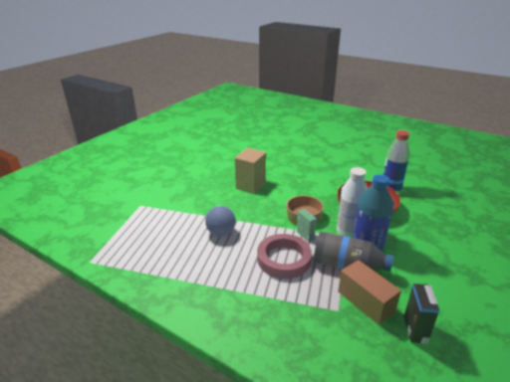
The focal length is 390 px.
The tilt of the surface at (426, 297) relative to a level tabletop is 0 deg.
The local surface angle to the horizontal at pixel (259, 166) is 89 deg.
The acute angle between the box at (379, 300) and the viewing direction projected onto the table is 36 deg.
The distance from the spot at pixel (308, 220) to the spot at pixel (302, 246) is 0.057 m.
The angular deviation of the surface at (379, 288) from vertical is 90 deg.
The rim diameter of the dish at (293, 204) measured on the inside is 0.079 m.
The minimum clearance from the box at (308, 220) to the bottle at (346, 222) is 0.060 m.
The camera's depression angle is 32 deg.
